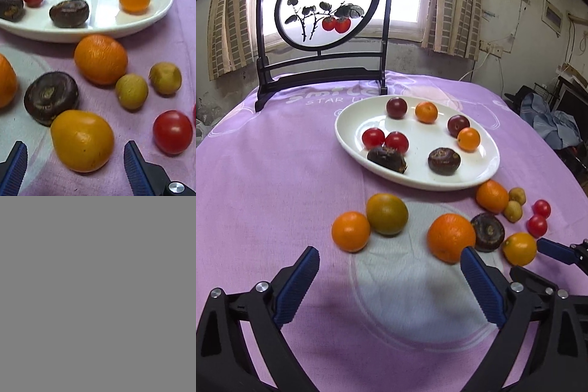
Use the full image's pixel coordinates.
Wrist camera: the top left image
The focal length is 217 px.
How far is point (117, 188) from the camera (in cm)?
12.7
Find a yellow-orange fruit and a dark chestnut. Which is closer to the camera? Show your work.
Yellow-orange fruit: pixel (82, 140), depth ≈ 11.9 cm
Dark chestnut: pixel (50, 96), depth ≈ 15.4 cm
Depths: 11.9 < 15.4
Answer: yellow-orange fruit
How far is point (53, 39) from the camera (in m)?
0.19
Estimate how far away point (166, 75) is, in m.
0.16
